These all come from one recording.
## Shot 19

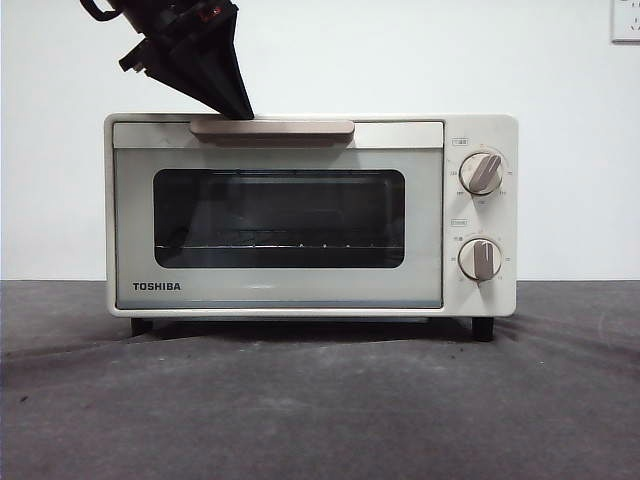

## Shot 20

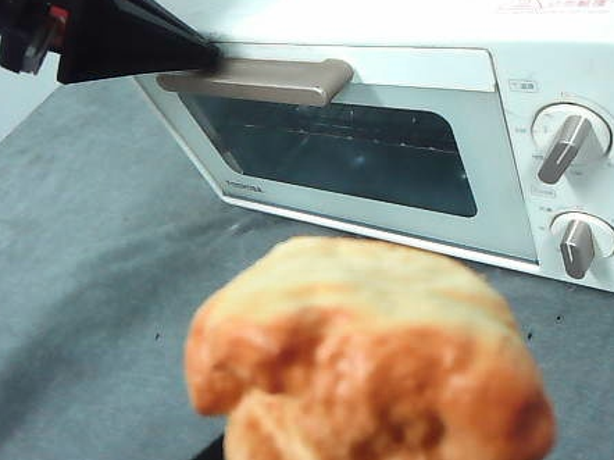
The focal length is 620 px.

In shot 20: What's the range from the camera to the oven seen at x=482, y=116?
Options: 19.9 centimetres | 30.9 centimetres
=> 30.9 centimetres
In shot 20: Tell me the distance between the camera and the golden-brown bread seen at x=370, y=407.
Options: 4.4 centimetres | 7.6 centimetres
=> 7.6 centimetres
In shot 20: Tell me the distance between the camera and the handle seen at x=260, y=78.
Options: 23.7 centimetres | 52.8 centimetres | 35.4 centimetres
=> 35.4 centimetres
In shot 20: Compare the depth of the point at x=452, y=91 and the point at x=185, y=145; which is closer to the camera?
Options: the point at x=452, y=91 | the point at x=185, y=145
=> the point at x=452, y=91
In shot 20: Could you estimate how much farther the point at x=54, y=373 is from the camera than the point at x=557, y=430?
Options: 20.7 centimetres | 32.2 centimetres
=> 20.7 centimetres
